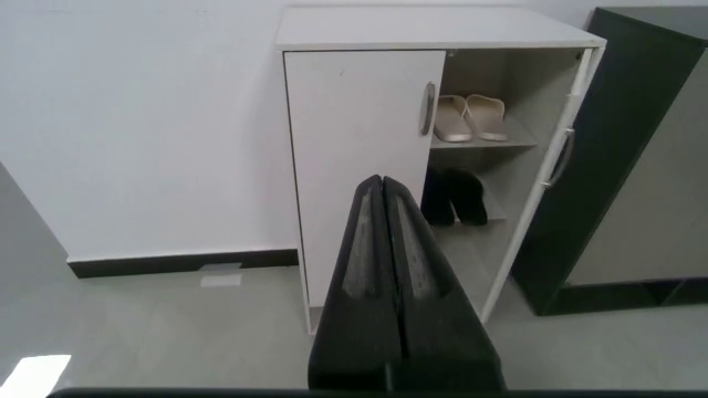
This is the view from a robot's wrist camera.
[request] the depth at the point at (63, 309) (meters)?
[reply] 0.947
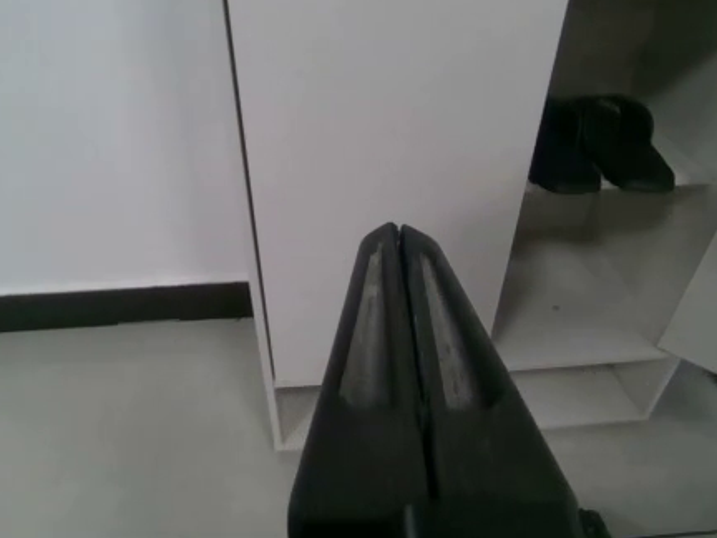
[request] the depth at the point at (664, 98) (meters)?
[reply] 0.602
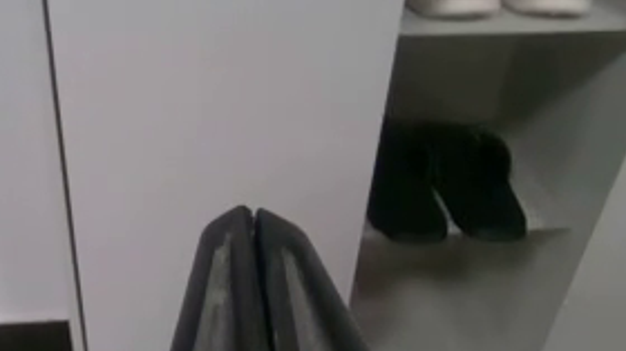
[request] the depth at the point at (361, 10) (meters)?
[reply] 0.498
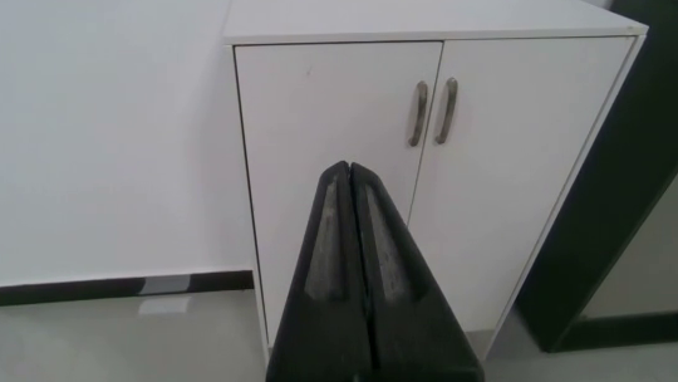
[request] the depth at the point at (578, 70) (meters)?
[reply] 0.504
